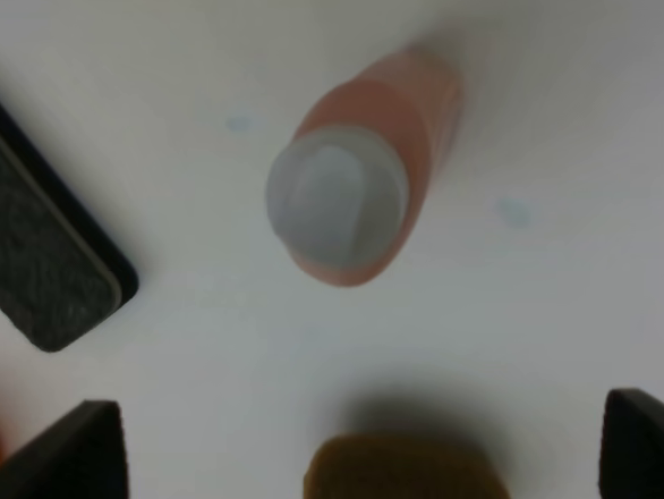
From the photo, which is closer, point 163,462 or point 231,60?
point 231,60

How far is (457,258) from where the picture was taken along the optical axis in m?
0.251

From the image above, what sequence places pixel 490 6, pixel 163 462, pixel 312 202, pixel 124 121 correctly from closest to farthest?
pixel 312 202
pixel 490 6
pixel 124 121
pixel 163 462

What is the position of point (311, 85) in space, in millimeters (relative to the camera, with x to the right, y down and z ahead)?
(-7, -58, 245)

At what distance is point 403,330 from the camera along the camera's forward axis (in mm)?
263

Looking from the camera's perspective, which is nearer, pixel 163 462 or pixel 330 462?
pixel 330 462

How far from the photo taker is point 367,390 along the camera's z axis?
0.274m

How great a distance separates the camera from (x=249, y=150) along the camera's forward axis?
0.841ft

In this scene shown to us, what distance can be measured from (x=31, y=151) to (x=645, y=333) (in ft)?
0.784

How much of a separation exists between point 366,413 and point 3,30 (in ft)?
0.671

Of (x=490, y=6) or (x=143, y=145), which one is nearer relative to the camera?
(x=490, y=6)

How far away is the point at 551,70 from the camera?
0.227 metres

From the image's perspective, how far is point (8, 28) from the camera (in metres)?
0.264

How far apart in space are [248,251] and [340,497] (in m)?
0.098

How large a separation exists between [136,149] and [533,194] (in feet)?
0.490

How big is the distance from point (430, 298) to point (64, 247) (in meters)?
0.142

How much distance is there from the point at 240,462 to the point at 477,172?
0.524 feet

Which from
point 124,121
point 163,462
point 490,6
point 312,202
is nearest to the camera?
point 312,202

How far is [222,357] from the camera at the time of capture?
0.284 metres

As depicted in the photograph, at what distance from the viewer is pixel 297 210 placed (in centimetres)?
14.0

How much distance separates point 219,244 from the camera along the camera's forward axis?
0.885 feet

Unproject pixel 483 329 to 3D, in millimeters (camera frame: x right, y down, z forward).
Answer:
(57, 30, 256)

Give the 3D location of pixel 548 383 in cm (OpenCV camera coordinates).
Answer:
(8.2, 5.1, 25.7)
